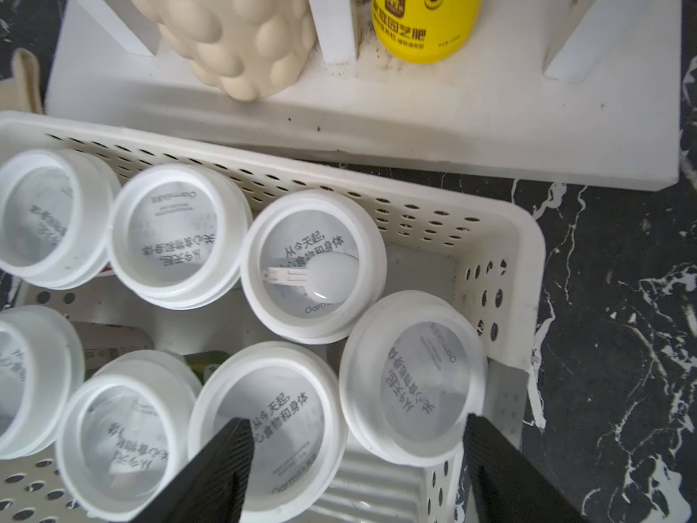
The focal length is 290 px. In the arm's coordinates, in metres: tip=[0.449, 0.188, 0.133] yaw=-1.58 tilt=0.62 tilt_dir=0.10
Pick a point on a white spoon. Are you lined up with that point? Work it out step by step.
White spoon: pixel (316, 276)
Where the gripper would land, going straight down: (365, 405)
Error right in the image ≈ -0.024 m
Error up in the image ≈ 0.052 m
Image right, in the arm's axes = (cos(yaw), sin(yaw)) = (cos(-1.58), sin(-1.58)) = (-0.009, -1.000)
Image up, in the arm's axes = (-sin(yaw), cos(yaw)) = (1.000, -0.009)
Move = error right * image right + error up * image up = -0.024 * (-0.009, -1.000) + 0.052 * (1.000, -0.009) = (0.052, 0.024) m
New position = tip + move = (0.449, 0.188) + (0.052, 0.024) = (0.501, 0.212) m
Length of the move = sqrt(0.052^2 + 0.024^2) = 0.057 m
Lined up (within 0.02 m)? 0.057 >= 0.02, so no
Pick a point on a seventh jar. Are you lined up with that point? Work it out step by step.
Seventh jar: pixel (412, 383)
Where the gripper would land, going straight down: (365, 405)
Error right in the image ≈ 0.021 m
Error up in the image ≈ 0.007 m
Image right, in the arm's axes = (cos(yaw), sin(yaw)) = (cos(-1.58), sin(-1.58)) = (-0.009, -1.000)
Image up, in the arm's axes = (-sin(yaw), cos(yaw)) = (1.000, -0.009)
Move = error right * image right + error up * image up = 0.021 * (-0.009, -1.000) + 0.007 * (1.000, -0.009) = (0.007, -0.021) m
New position = tip + move = (0.449, 0.188) + (0.007, -0.021) = (0.456, 0.167) m
Length of the move = sqrt(0.007^2 + (-0.021)^2) = 0.022 m
Lined up (within 0.02 m)? 0.022 >= 0.02, so no
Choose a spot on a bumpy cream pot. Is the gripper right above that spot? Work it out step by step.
Bumpy cream pot: pixel (242, 50)
Where the gripper would land, going straight down: (365, 405)
Error right in the image ≈ -0.076 m
Error up in the image ≈ 0.179 m
Image right, in the arm's axes = (cos(yaw), sin(yaw)) = (cos(-1.58), sin(-1.58)) = (-0.009, -1.000)
Image up, in the arm's axes = (-sin(yaw), cos(yaw)) = (1.000, -0.009)
Move = error right * image right + error up * image up = -0.076 * (-0.009, -1.000) + 0.179 * (1.000, -0.009) = (0.180, 0.074) m
New position = tip + move = (0.449, 0.188) + (0.180, 0.074) = (0.629, 0.262) m
Length of the move = sqrt(0.180^2 + 0.074^2) = 0.195 m
Lined up (within 0.02 m)? 0.195 >= 0.02, so no
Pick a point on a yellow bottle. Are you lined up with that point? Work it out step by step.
Yellow bottle: pixel (423, 32)
Where the gripper would land, going straight down: (365, 405)
Error right in the image ≈ 0.032 m
Error up in the image ≈ 0.192 m
Image right, in the arm's axes = (cos(yaw), sin(yaw)) = (cos(-1.58), sin(-1.58)) = (-0.009, -1.000)
Image up, in the arm's axes = (-sin(yaw), cos(yaw)) = (1.000, -0.009)
Move = error right * image right + error up * image up = 0.032 * (-0.009, -1.000) + 0.192 * (1.000, -0.009) = (0.192, -0.034) m
New position = tip + move = (0.449, 0.188) + (0.192, -0.034) = (0.641, 0.154) m
Length of the move = sqrt(0.192^2 + (-0.034)^2) = 0.195 m
Lined up (within 0.02 m)? 0.195 >= 0.02, so no
